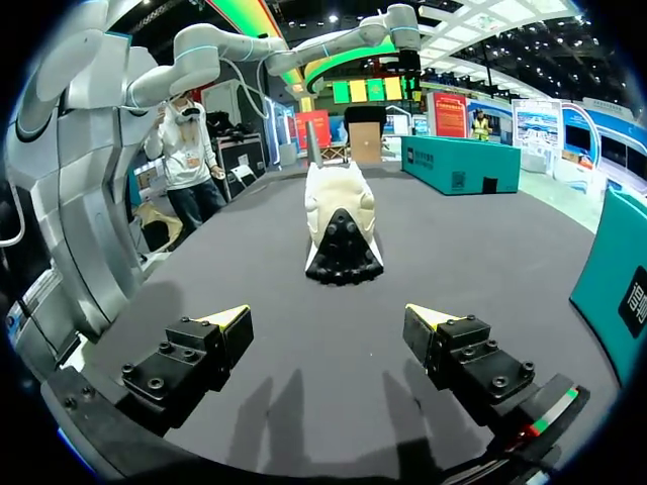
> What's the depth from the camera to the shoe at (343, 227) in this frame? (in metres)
roughly 0.212 m
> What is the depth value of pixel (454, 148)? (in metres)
roughly 0.422 m
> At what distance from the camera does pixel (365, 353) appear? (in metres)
roughly 0.155 m
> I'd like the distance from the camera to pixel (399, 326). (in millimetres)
roughly 174 mm
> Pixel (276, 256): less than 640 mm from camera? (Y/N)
Y
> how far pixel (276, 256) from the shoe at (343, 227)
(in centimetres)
roughly 14.2 cm
